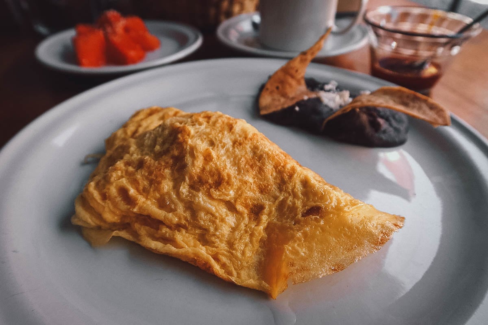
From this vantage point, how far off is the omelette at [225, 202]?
approximately 0.217 metres
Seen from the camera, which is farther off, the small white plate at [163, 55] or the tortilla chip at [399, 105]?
the small white plate
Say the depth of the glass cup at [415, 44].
approximately 0.331 metres
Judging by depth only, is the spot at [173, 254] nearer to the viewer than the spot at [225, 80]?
yes
